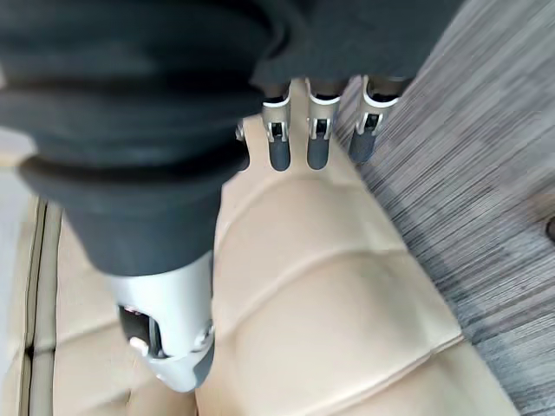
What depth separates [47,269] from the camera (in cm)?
85.4

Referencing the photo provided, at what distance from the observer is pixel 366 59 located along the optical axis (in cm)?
7.3

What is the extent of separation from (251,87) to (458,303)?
2.341 feet

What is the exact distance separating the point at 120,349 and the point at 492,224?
0.942 metres

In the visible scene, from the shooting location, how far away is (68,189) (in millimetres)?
50

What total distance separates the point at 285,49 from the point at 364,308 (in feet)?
1.295

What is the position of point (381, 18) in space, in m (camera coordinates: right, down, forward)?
(0.026, -0.046, 0.062)

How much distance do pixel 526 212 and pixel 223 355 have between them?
0.661 metres

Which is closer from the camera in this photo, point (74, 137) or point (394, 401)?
point (74, 137)

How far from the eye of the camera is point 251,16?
2.01 inches

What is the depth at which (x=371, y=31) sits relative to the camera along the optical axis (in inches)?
2.56

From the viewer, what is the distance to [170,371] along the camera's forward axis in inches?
3.12

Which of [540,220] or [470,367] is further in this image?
[540,220]

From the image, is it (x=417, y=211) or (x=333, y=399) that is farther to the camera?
(x=417, y=211)

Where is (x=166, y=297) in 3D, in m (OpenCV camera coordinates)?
(-0.023, 0.018, 0.066)

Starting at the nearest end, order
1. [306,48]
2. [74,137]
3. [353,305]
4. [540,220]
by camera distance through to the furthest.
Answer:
[74,137] → [306,48] → [353,305] → [540,220]

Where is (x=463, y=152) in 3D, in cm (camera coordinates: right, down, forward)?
(43.8, -15.4, 60.7)

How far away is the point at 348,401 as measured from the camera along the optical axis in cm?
36.3

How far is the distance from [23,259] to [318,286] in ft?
3.027

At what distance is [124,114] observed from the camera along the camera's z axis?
44 mm

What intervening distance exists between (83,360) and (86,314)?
0.122 meters

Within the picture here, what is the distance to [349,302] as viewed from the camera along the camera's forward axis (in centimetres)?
40.2

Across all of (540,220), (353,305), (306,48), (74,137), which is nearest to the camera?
(74,137)
